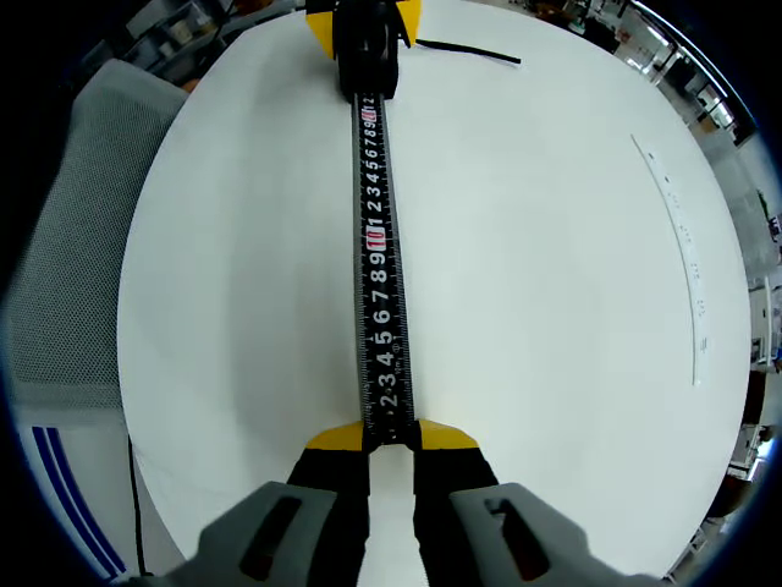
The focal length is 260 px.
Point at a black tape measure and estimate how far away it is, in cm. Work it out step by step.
Location: (381, 314)
Edge pixels: (355, 270), (400, 267)
Size in pixels = sqrt((400 - 355)**2 + (270 - 267)**2) = 45 px
Physical size ~ 2.2 cm
Depth = focal length * physical size / size in pixels = 260 * 2.2 / 45 = 12.7 cm
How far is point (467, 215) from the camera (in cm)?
14.2
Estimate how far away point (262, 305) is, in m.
0.137
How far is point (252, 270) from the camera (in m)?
0.141
